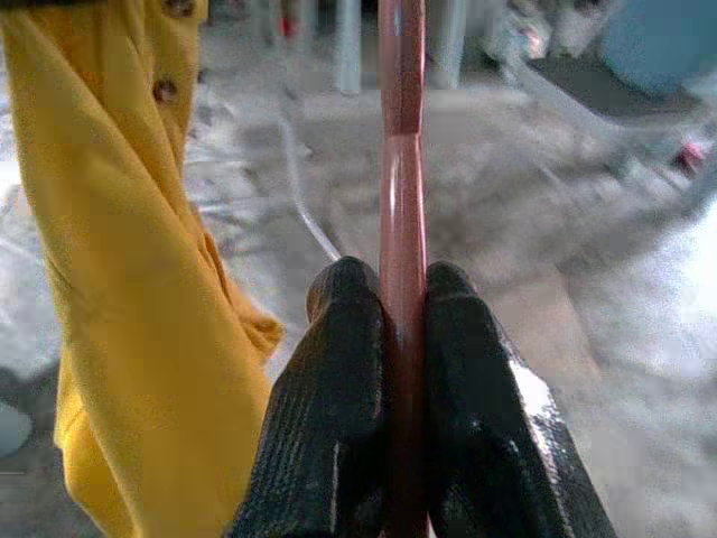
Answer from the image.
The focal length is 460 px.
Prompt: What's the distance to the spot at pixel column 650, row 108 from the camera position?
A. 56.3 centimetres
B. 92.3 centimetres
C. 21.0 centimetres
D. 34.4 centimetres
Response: B

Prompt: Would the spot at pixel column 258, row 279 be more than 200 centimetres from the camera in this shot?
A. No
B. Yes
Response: A

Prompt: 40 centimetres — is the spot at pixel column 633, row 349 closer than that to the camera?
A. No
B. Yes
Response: A

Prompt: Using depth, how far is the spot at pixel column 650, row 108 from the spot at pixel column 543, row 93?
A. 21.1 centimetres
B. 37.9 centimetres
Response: A

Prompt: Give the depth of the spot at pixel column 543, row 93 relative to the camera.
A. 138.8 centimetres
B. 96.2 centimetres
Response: B

